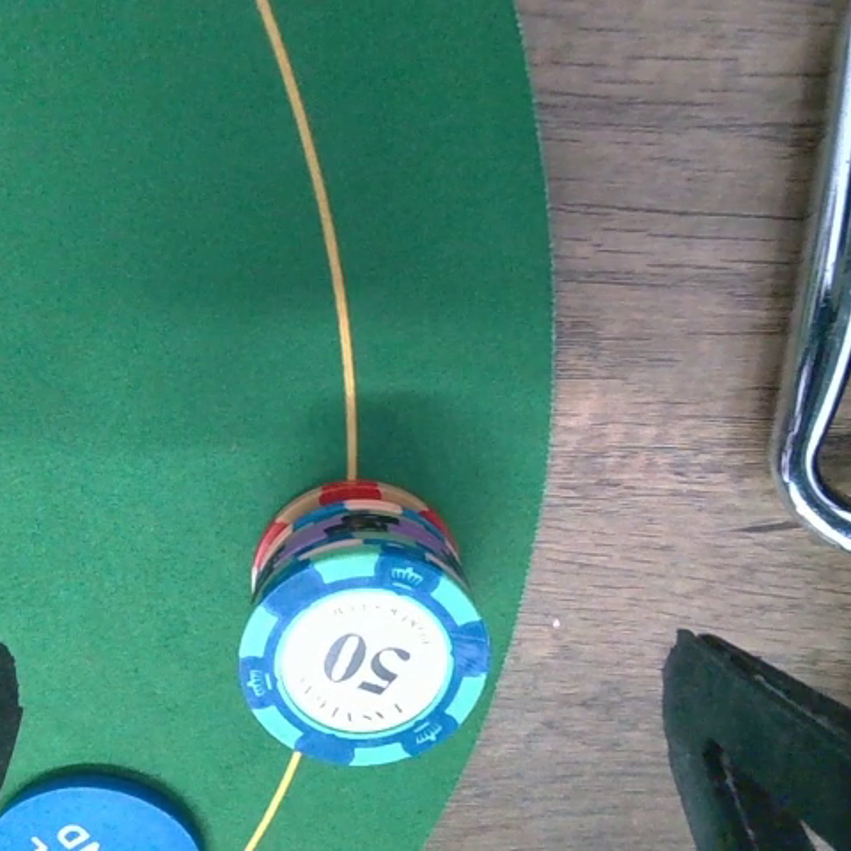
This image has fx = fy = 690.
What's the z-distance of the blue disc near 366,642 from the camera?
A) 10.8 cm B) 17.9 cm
A) 10.8 cm

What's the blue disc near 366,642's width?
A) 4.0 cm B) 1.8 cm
A) 4.0 cm

